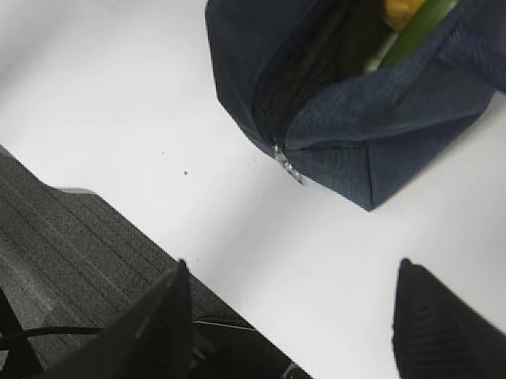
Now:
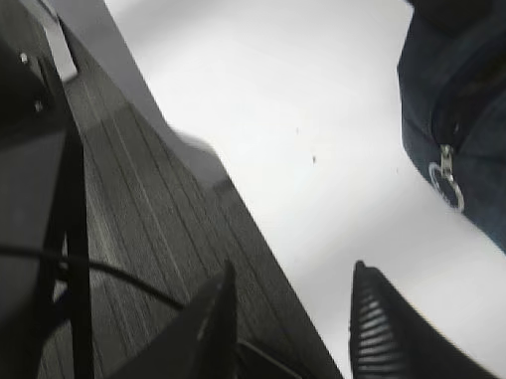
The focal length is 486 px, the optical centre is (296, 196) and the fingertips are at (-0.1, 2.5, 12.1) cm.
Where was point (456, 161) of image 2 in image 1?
[287, 154]
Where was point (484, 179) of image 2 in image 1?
[312, 161]
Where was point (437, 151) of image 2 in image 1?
[271, 150]
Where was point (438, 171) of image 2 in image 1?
[280, 161]
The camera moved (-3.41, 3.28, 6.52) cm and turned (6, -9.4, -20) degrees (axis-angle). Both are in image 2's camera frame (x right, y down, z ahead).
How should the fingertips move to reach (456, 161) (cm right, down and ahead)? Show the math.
Match in image 1: (287, 154)
Lens distortion: small
Corrected for the turn = (287, 154) rotated by (-6, 9.4, 20) degrees = (372, 217)
Disparity in x = 372 − 456 = -84 px
Pixels from centre = 372 − 296 = 76 px
Depth = (focal length × move right − pixels from centre × move ahead) ÷ disparity = (486 × (-3.41) − 76 × 6.52) ÷ (-84) = (-1657.26 − 495.52) ÷ (-84) = -2152.78 ÷ (-84) = 25.6 cm
Right of the camera = (x − centre x) × depth ÷ focal length = (456 − 296) × 25.6 ÷ 486 = 8.4 cm
Down from the camera = (y − centre y) × depth ÷ focal length = (161 − 196) × 25.6 ÷ 486 = -1.8 cm
From the fingertips = (right, down, depth) − fingertips = (8.4, -1.8, 25.6) − (-0.1, 2.5, 12.1) = (8.5, -4.3, 13.5) cm
Would closing now pinch that exact spot? no
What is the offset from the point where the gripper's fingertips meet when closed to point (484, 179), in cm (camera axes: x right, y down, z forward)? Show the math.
Match in image 1: (312, 161)
Lens distortion: small
Corrected for the turn = (312, 161) rotated by (-6, 9.4, 20) degrees = (394, 233)
Disparity in x = 394 − 484 = -90 px
Pixels from centre = 394 − 296 = 98 px
Depth = (focal length × move right − pixels from centre × move ahead) ÷ disparity = (486 × (-3.41) − 98 × 6.52) ÷ (-90) = (-1657.26 − 638.96) ÷ (-90) = -2296.22 ÷ (-90) = 25.5 cm
Right of the camera = (x − centre x) × depth ÷ focal length = (484 − 296) × 25.5 ÷ 486 = 9.9 cm
Down from the camera = (y − centre y) × depth ÷ focal length = (179 − 196) × 25.5 ÷ 486 = -0.9 cm
From the fingertips = (right, down, depth) − fingertips = (9.9, -0.9, 25.5) − (-0.1, 2.5, 12.1) = (10.0, -3.4, 13.4) cm
Would closing now pinch that exact spot? no
